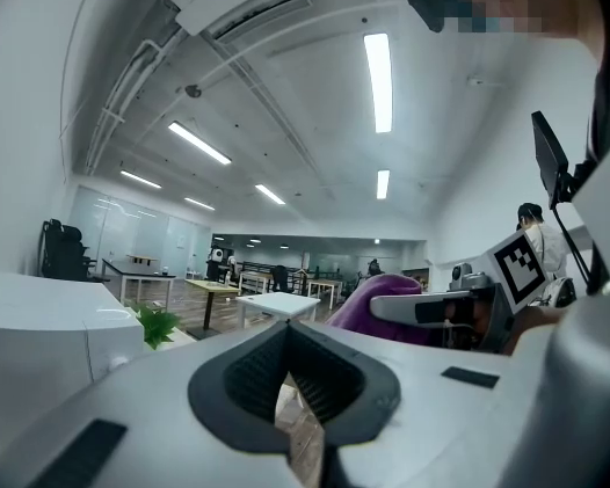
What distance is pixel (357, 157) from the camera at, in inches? About 130.9 inches
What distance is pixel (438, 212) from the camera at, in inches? About 159.0 inches
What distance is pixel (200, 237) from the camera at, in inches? About 212.1 inches
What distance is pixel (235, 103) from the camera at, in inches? About 89.5 inches
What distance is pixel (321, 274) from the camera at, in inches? About 223.7 inches
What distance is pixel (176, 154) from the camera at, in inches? About 144.0 inches
